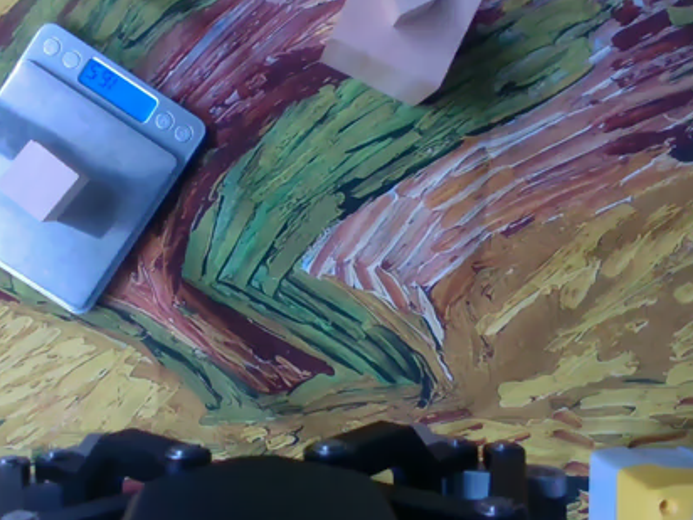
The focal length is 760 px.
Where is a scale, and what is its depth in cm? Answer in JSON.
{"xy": [81, 145], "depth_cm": 40.8}
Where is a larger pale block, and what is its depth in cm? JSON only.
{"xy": [397, 56], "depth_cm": 36.4}
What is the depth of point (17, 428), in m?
0.419
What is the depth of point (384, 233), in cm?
42.3
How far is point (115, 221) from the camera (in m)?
0.408
